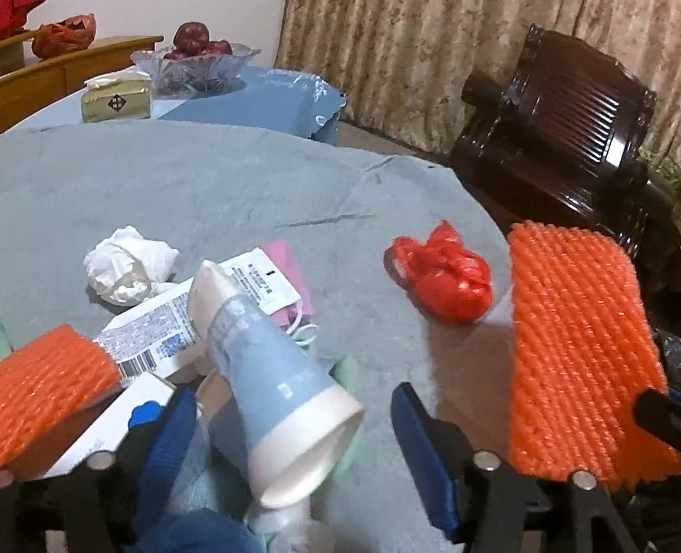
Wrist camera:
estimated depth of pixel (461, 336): 250 millimetres
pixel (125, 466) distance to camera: 63 millimetres
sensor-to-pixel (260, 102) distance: 606 millimetres
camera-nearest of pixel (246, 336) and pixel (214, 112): pixel (246, 336)
